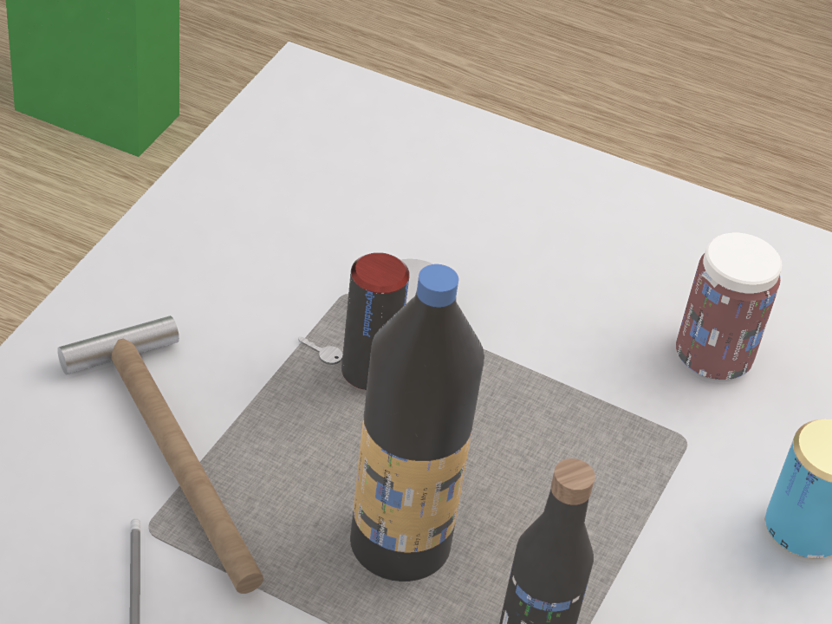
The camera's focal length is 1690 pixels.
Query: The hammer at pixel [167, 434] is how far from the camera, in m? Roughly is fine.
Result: 1.5 m
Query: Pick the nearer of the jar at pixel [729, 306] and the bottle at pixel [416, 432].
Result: The bottle
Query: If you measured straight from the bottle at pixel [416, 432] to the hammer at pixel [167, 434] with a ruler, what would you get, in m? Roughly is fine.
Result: 0.3 m
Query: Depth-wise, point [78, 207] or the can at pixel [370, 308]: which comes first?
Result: The can at pixel [370, 308]
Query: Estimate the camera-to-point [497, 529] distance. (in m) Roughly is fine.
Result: 1.5 m
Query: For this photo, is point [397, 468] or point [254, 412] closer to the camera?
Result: Point [397, 468]
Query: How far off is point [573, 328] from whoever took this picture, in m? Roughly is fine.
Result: 1.7 m
